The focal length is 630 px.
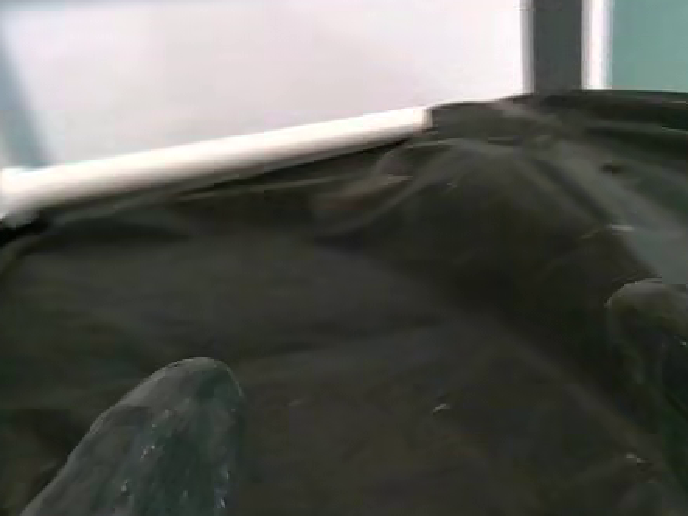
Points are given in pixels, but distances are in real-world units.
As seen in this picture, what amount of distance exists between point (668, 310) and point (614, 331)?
16 millimetres

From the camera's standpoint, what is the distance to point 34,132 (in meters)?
0.580

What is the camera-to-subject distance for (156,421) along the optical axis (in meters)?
0.074

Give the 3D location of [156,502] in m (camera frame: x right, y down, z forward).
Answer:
(-0.020, 0.026, 0.067)

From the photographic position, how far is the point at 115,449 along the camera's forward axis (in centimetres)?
6.9

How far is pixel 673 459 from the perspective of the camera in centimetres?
8.2

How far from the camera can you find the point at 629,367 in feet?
0.308

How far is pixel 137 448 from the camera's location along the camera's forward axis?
2.73 inches

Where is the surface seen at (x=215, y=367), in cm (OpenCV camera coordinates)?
(-2.0, 1.7, 9.7)

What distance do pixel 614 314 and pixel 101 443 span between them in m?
0.077

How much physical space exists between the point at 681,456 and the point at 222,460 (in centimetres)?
6.0

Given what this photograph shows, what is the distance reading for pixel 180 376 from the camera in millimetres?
88

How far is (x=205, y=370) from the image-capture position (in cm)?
9.4

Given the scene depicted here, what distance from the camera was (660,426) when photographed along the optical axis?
0.084 meters

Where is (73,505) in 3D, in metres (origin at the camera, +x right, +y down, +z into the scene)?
(-0.027, 0.025, 0.063)
